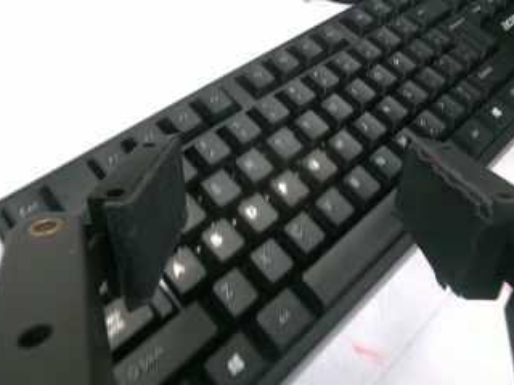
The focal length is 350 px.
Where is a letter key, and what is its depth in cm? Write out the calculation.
Location: (289, 188)
Edges: (280, 177), (299, 200)
Apparent span = √((299 - 280)² + (200 - 177)²) = 30 px
Physical span ≈ 1.4 cm
Depth = focal length × physical span / apparent span = 350 × 1.4 / 30 = 16.3 cm
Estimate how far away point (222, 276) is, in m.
0.139
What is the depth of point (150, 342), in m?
0.121
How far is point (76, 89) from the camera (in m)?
0.199
